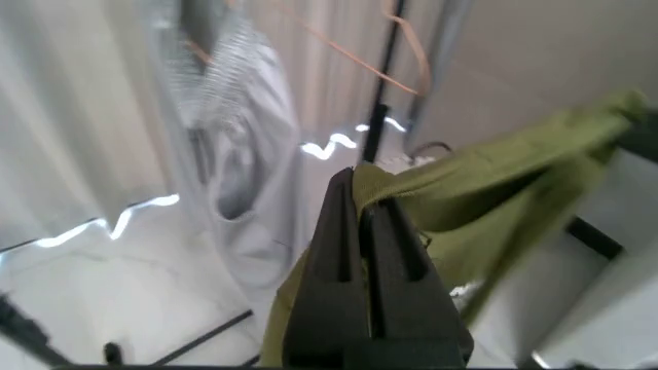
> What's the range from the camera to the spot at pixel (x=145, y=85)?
Around 106.9 centimeters
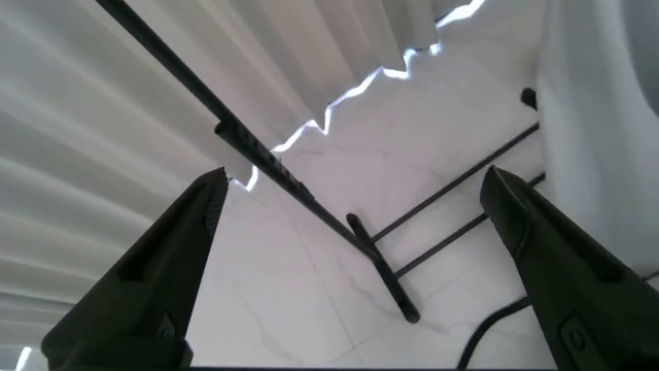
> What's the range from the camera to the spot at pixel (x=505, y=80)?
Around 118.9 centimeters
